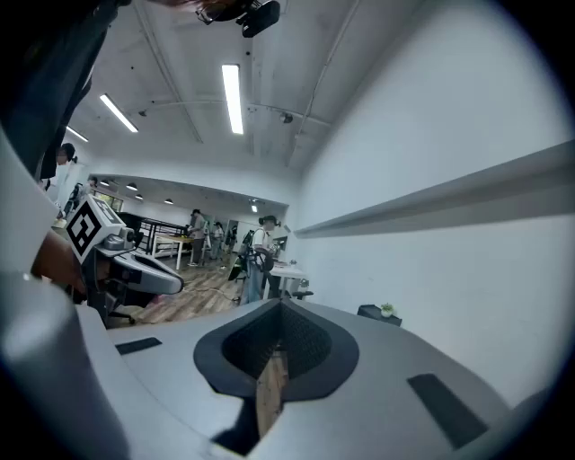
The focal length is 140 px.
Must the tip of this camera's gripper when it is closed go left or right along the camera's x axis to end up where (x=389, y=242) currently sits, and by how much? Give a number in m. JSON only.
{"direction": "right", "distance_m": 0.714}

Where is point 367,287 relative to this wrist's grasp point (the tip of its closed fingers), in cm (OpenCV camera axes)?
(62.1, 37.8, 78.7)

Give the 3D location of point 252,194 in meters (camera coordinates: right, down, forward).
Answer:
(-0.776, -0.820, 2.955)

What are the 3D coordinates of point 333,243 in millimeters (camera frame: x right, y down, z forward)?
(556, 143, 1548)

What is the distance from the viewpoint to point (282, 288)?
2.634 meters

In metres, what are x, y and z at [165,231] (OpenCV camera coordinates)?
(-3.584, 0.012, 3.263)

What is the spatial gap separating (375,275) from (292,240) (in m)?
2.316

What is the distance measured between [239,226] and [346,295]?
4125 mm

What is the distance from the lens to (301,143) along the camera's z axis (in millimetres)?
2391

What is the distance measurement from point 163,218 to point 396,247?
237.10 inches

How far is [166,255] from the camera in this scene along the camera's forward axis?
306.1cm

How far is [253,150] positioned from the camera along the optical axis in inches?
113.10

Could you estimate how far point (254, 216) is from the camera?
469.6cm

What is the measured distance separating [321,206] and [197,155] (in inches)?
125.87

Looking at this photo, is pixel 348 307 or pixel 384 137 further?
pixel 348 307

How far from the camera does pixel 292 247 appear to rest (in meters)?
3.063

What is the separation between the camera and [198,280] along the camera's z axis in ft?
7.950

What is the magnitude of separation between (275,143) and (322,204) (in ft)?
6.302

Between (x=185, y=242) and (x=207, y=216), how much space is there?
1.644 metres

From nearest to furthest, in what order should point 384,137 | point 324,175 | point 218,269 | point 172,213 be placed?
point 384,137 < point 324,175 < point 218,269 < point 172,213

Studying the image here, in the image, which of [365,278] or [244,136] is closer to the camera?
[365,278]

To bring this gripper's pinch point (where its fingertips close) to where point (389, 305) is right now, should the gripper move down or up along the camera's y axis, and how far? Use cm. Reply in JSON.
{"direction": "down", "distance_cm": 37.9}

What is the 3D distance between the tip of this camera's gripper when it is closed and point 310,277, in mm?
1990

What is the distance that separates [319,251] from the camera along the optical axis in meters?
1.867

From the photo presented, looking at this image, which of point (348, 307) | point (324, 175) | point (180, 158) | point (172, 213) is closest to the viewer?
point (348, 307)

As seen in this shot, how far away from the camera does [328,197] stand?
158.1 centimetres

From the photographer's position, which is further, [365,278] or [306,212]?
[306,212]
